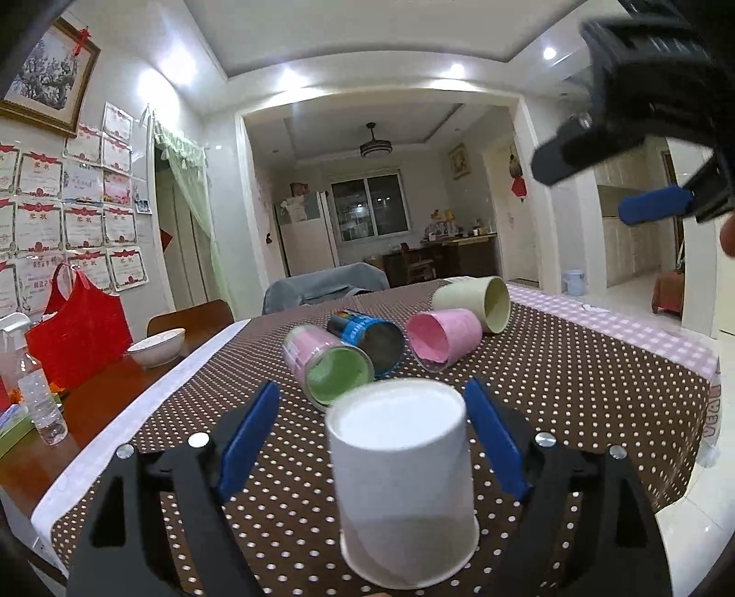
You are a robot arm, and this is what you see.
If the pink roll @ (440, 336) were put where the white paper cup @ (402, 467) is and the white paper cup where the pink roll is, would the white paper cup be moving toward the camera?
No.
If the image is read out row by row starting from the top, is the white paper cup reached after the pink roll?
Yes.
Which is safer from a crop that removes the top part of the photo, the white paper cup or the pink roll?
The white paper cup.
